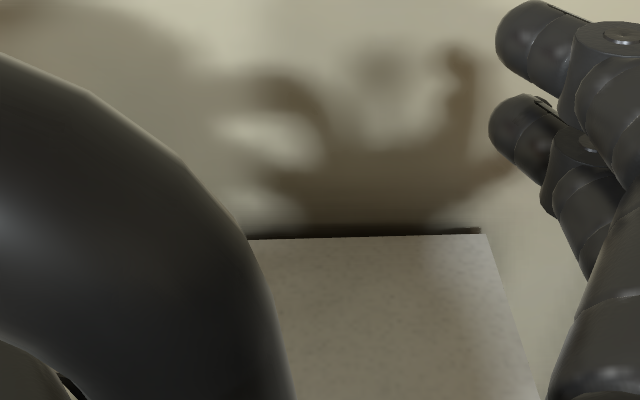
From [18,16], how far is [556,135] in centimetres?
24.4

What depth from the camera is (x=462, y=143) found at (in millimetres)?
292

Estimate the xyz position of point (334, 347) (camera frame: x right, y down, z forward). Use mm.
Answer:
(7, 71, 258)

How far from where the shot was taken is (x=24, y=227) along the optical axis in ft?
0.134

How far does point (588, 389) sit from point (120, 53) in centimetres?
26.0

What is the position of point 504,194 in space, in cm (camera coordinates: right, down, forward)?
(10.9, -0.3, 31.4)

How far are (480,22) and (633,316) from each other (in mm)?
224

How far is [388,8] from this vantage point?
245 mm

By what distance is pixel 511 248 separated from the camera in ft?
1.125

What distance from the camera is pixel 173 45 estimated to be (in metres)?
0.257

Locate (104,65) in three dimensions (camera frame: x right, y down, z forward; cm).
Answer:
(-10.7, -6.7, 26.4)

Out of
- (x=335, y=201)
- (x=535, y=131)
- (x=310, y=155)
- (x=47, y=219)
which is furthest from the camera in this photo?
(x=335, y=201)

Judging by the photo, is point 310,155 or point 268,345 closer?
point 268,345

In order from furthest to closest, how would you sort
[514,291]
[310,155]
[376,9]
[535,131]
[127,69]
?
1. [514,291]
2. [310,155]
3. [127,69]
4. [376,9]
5. [535,131]

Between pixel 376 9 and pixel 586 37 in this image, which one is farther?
pixel 376 9

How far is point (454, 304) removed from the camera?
0.274 meters

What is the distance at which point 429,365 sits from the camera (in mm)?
248

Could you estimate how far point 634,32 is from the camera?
97mm

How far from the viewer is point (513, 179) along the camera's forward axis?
1.008 feet

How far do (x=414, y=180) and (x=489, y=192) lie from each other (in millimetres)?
46

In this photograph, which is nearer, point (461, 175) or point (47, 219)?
point (47, 219)

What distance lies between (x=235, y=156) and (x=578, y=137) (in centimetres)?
21.2

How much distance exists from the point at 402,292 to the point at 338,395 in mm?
68
